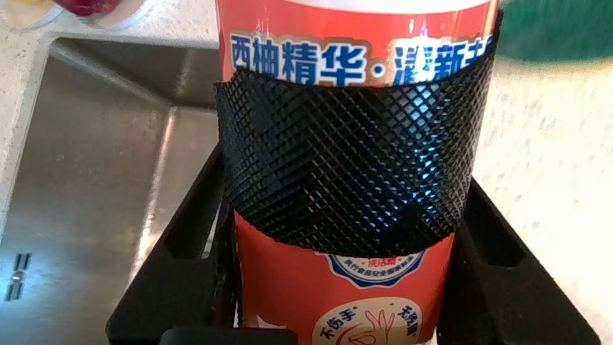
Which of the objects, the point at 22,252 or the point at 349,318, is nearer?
the point at 349,318

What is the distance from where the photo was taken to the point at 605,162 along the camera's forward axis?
9.16 inches

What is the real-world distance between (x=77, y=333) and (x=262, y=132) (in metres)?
0.547

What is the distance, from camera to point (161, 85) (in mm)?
509

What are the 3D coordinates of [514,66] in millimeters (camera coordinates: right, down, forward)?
(128, -66, 251)

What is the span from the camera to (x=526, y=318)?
77 millimetres

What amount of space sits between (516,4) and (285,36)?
0.230 meters

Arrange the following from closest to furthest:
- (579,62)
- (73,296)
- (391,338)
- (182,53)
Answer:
(391,338) < (579,62) < (182,53) < (73,296)

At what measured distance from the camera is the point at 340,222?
0.078 metres

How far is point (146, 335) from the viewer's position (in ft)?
0.231

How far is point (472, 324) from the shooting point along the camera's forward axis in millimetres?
85

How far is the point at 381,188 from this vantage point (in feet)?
0.247

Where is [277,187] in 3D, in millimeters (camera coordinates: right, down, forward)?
(-6, 3, 79)

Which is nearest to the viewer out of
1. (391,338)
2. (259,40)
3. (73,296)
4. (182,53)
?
(259,40)

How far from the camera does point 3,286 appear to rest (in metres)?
0.398

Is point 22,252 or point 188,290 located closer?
point 188,290

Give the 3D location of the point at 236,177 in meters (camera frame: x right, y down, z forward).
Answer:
(-0.015, 0.001, 0.087)

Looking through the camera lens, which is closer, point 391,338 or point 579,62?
point 391,338

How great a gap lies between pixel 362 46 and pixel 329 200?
29 mm

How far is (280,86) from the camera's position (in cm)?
7.0

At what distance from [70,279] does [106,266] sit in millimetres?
57

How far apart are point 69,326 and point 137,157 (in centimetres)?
22.4
